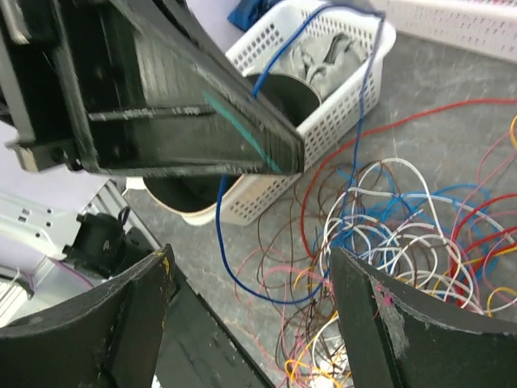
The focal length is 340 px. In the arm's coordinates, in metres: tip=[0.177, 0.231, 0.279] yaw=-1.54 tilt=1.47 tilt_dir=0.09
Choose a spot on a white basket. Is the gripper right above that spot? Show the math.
White basket: at (494, 28)
Where the gripper would land: (389, 353)
Offset right in the image ≈ 0.192 m
Offset up in the image ≈ 0.283 m
Image right, in the arm's axes = (cos(yaw), sin(yaw)) = (cos(-1.54), sin(-1.54)) = (0.031, -1.000)
Image up, in the arm's axes = (-sin(yaw), cos(yaw)) = (1.000, 0.031)
Move = offset right × image right + offset up × image up = 0.192 × (0.031, -1.000) + 0.283 × (1.000, 0.031) = (0.289, -0.183) m
Target = tip + move = (0.177, 0.231) + (0.289, -0.183) = (0.466, 0.048) m
Distance to move = √(0.289² + (-0.183)²) = 0.342 m
Lined up (within 0.02 m)? 0.342 ≥ 0.02, so no
